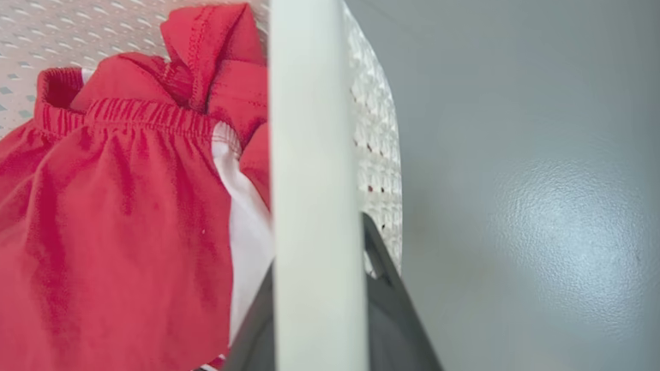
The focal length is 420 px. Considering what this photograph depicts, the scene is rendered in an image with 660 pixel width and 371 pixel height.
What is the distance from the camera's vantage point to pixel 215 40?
15.6cm

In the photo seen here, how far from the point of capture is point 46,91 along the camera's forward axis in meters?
0.190

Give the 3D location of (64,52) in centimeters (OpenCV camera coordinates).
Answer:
(-12.3, -6.2, 19.0)

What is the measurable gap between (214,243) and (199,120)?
0.161 feet

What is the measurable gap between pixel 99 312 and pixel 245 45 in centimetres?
11.4

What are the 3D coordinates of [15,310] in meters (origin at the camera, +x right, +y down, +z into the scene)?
(-0.115, 0.046, 0.146)

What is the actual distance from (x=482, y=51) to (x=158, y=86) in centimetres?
13.6

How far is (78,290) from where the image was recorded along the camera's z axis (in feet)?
0.494

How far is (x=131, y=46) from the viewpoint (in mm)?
187

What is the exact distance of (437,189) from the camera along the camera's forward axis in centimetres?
18.6

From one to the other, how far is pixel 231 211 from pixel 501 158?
0.111 metres

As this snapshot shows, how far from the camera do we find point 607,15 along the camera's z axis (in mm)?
166

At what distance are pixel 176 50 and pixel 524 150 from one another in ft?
0.478

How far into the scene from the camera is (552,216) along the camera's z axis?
0.561 feet

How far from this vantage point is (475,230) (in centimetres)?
18.2

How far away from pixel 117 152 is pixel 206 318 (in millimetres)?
71

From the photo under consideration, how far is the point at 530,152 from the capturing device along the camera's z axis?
172 mm

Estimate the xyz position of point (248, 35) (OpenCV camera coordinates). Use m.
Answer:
(-0.031, -0.057, 0.161)
